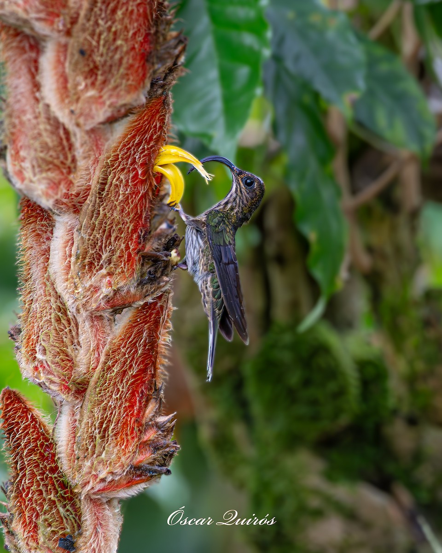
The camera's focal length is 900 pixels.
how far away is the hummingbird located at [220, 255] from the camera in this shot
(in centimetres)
40.7 centimetres from the camera.
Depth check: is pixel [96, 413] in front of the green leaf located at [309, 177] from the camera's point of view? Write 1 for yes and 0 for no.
1
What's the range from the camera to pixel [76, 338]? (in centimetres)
About 31.4 centimetres.
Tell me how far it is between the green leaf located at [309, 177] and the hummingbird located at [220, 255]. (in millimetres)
199 millimetres
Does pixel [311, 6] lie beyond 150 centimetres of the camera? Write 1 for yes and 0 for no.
0
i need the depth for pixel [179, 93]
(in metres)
The depth is 0.481 metres.
